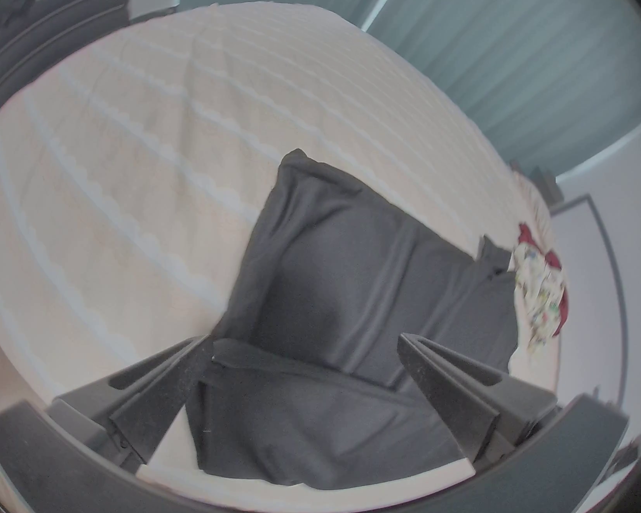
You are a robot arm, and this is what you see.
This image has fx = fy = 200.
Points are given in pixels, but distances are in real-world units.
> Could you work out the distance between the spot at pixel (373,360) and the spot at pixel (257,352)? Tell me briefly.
Estimated: 11.3 cm.
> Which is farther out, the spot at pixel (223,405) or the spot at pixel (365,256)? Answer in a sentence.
That would be the spot at pixel (365,256).
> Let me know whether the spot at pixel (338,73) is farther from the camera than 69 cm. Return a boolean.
False
